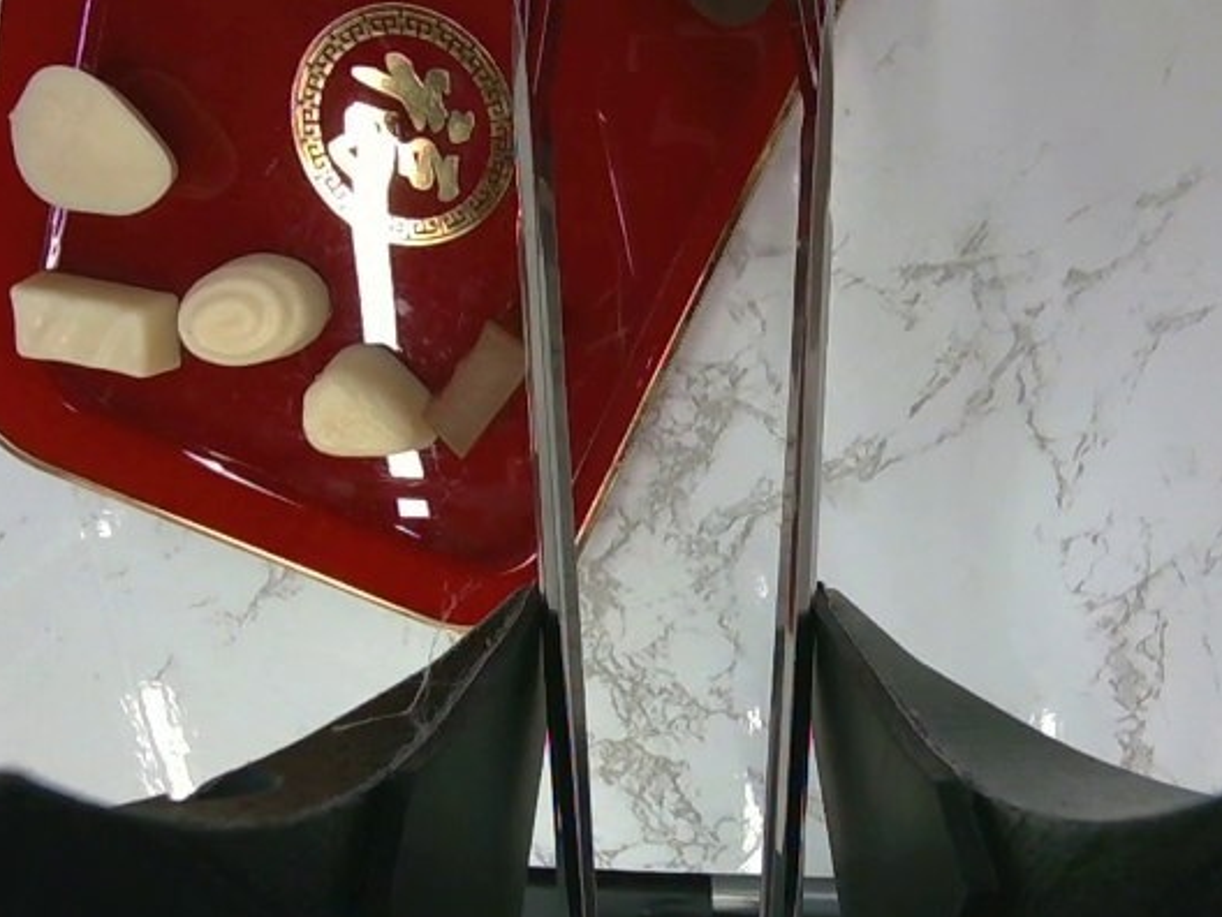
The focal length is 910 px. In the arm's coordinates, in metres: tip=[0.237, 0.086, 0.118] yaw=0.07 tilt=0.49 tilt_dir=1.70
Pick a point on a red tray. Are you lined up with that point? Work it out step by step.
Red tray: pixel (232, 33)
Spot straight below the gripper: (691, 409)
Offset right in the image ≈ -0.109 m
Offset up in the image ≈ 0.095 m
Image right, in the arm's axes = (cos(yaw), sin(yaw)) = (cos(0.07), sin(0.07)) = (0.998, 0.070)
Image up, in the arm's axes = (-sin(yaw), cos(yaw)) = (-0.070, 0.998)
Move = offset right × image right + offset up × image up = -0.109 × (0.998, 0.070) + 0.095 × (-0.070, 0.998) = (-0.115, 0.087) m
Target = tip + move = (0.237, 0.086) + (-0.115, 0.087) = (0.122, 0.173) m
Distance to move = √((-0.115)² + 0.087²) = 0.144 m
Lined up (within 0.02 m)? 0.144 ≥ 0.02, so no
